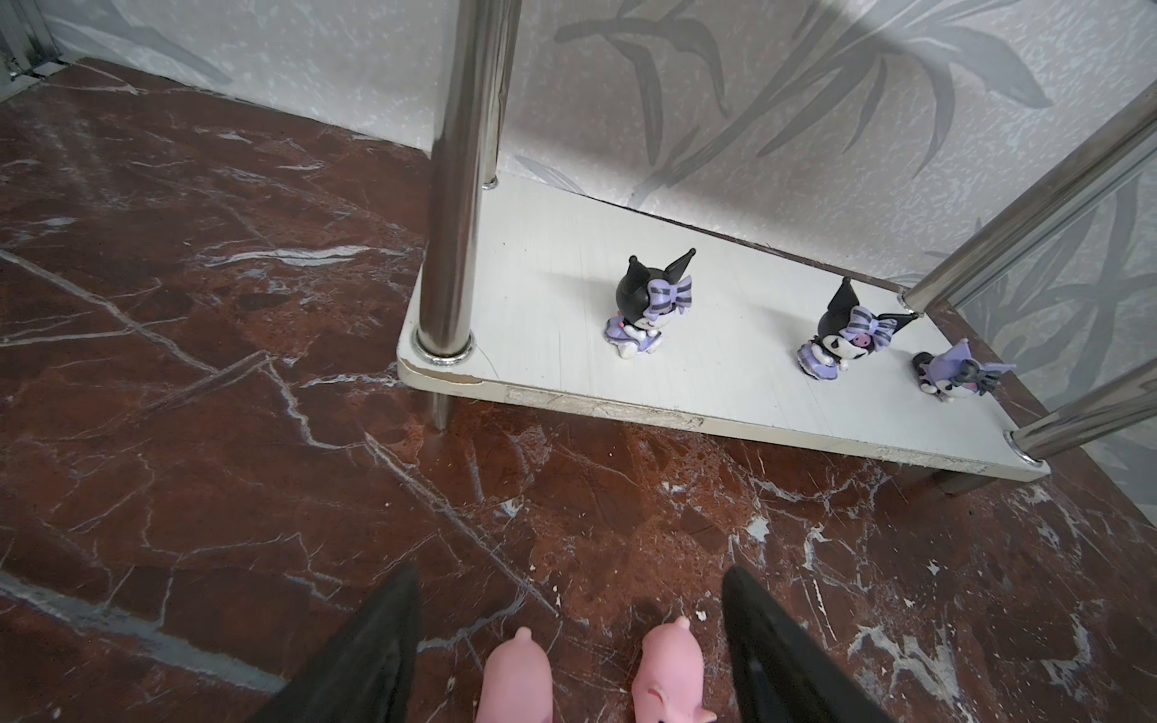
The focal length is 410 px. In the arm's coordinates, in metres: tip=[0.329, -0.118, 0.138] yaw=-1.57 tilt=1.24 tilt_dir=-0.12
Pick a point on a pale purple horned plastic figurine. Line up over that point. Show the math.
Pale purple horned plastic figurine: pixel (954, 378)
Going straight down, the gripper lands at: (486, 672)
Gap right in the picture: about 0.321 m
Gap up in the picture: about 0.174 m
Picture right, in the arm's axes = (cos(yaw), sin(yaw)) = (cos(-1.57), sin(-1.57)) = (0.001, -1.000)
Picture up, in the arm's axes = (-sin(yaw), cos(yaw)) = (1.000, 0.001)
Move = gap right * picture right + gap up * picture up = 0.321 * (0.001, -1.000) + 0.174 * (1.000, 0.001) = (0.174, -0.321) m
New position = tip + move = (0.329, -0.118) + (0.174, -0.321) = (0.503, -0.439) m
Distance to move = sqrt(0.174^2 + (-0.321)^2) = 0.365 m
Already lined up (within 0.02 m)? 0.365 >= 0.02, so no
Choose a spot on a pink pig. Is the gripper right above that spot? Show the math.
Pink pig: pixel (669, 681)
Going straight down, the gripper lands at: (486, 672)
Gap right in the picture: about 0.082 m
Gap up in the picture: about -0.001 m
Picture right, in the arm's axes = (cos(yaw), sin(yaw)) = (cos(-1.57), sin(-1.57)) = (0.001, -1.000)
Picture up, in the arm's axes = (-sin(yaw), cos(yaw)) = (1.000, 0.001)
Move = gap right * picture right + gap up * picture up = 0.082 * (0.001, -1.000) + (-0.001) * (1.000, 0.001) = (-0.001, -0.082) m
New position = tip + move = (0.329, -0.118) + (-0.001, -0.082) = (0.328, -0.200) m
Distance to move = sqrt((-0.001)^2 + (-0.082)^2) = 0.082 m
Lined up (within 0.02 m)? 0.082 >= 0.02, so no
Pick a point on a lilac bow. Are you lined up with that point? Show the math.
Lilac bow: pixel (865, 325)
Going straight down, the gripper lands at: (486, 672)
Gap right in the picture: about 0.195 m
Gap up in the picture: about 0.159 m
Picture right, in the arm's axes = (cos(yaw), sin(yaw)) = (cos(-1.57), sin(-1.57)) = (0.001, -1.000)
Picture up, in the arm's axes = (-sin(yaw), cos(yaw)) = (1.000, 0.001)
Move = gap right * picture right + gap up * picture up = 0.195 * (0.001, -1.000) + 0.159 * (1.000, 0.001) = (0.159, -0.195) m
New position = tip + move = (0.329, -0.118) + (0.159, -0.195) = (0.488, -0.313) m
Distance to move = sqrt(0.159^2 + (-0.195)^2) = 0.252 m
Lined up (within 0.02 m)? 0.252 >= 0.02, so no
